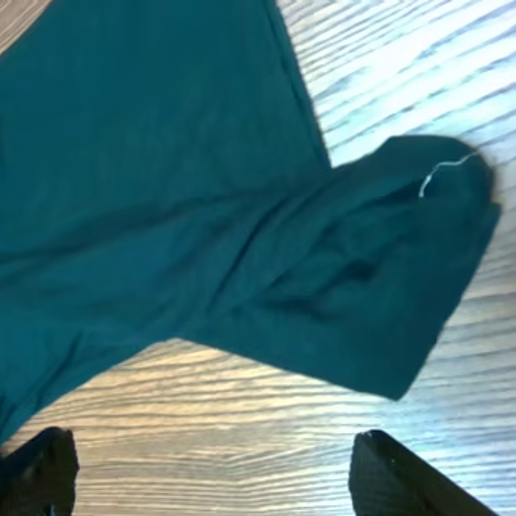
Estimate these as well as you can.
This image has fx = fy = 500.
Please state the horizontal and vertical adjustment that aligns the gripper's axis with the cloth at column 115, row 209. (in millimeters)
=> left by 65 millimeters, down by 26 millimeters
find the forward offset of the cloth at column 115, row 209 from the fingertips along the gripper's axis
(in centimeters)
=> 24.4 centimeters
